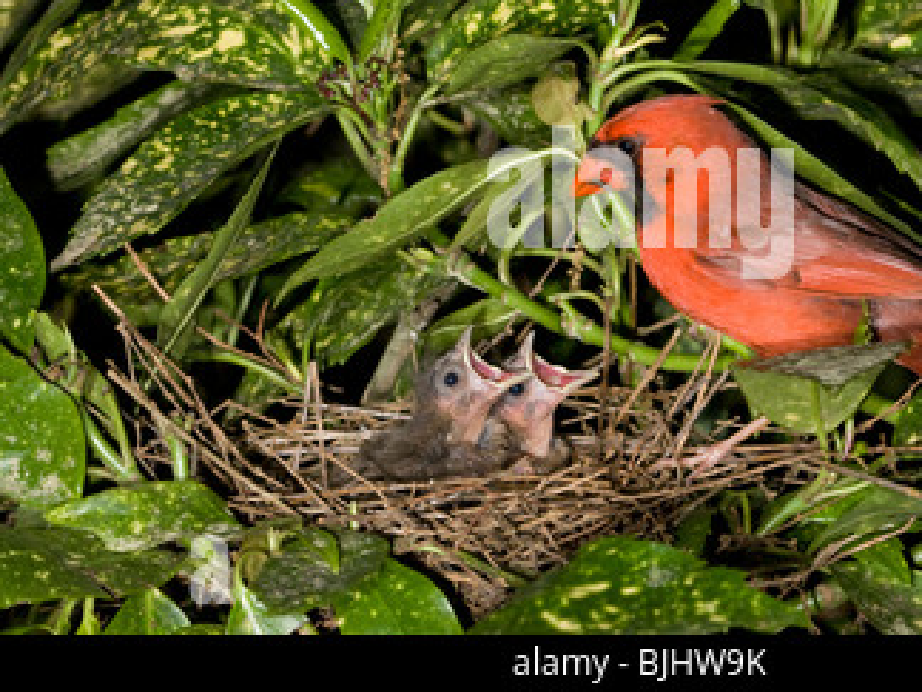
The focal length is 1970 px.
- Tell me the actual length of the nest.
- ~19.7 cm
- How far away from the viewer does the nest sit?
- ~59.5 cm
